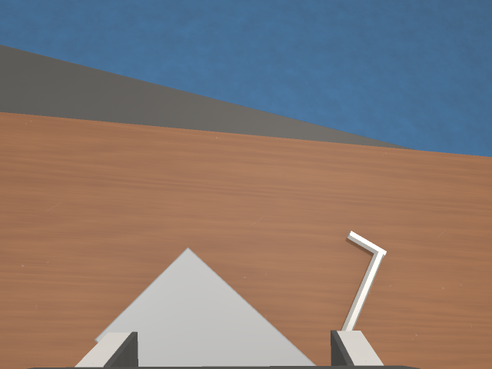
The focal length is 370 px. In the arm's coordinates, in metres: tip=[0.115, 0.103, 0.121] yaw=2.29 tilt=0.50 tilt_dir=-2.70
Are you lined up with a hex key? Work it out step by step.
Hex key: at (366, 280)
Going straight down, the gripper lands at: (222, 364)
Gap right in the picture ≈ 0.104 m
Gap up in the picture ≈ 0.055 m
Picture right, in the arm's axes = (cos(yaw), sin(yaw)) = (cos(2.29), sin(2.29)) = (-0.659, 0.752)
Picture up, in the arm's axes = (-sin(yaw), cos(yaw)) = (-0.752, -0.659)
Move = gap right × picture right + gap up × picture up = 0.104 × (-0.659, 0.752) + 0.055 × (-0.752, -0.659) = (-0.110, 0.042) m
New position = tip + move = (0.115, 0.103) + (-0.110, 0.042) = (0.005, 0.145) m
Distance to move = √((-0.110)² + 0.042²) = 0.118 m
Lined up (within 0.02 m)? 0.118 ≥ 0.02, so no
